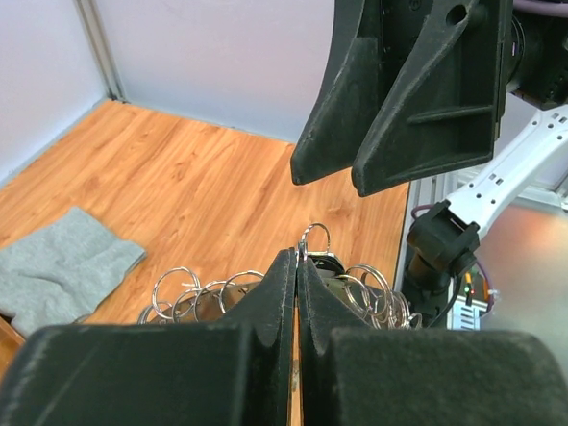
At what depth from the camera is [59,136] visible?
31.48 inches

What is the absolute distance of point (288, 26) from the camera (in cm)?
68.9

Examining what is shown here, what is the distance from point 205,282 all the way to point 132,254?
0.12 metres

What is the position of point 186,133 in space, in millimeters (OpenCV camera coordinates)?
(-207, -171, 812)

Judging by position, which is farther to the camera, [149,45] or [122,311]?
[149,45]

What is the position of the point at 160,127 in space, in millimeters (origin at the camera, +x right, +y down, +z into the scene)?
(-266, -185, 822)

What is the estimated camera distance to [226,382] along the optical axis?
0.107 feet

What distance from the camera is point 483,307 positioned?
0.55 meters

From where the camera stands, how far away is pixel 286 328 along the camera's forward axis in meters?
0.08

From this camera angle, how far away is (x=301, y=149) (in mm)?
160

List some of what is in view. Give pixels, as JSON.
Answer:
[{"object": "small ring", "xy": [314, 237]}]

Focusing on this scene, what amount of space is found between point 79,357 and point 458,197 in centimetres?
50.5

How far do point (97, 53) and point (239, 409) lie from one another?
98.5 centimetres

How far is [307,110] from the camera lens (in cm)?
80.3

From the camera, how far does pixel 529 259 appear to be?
0.62 metres

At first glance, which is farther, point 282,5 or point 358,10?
point 282,5

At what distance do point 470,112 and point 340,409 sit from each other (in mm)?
161

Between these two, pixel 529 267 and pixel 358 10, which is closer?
pixel 358 10
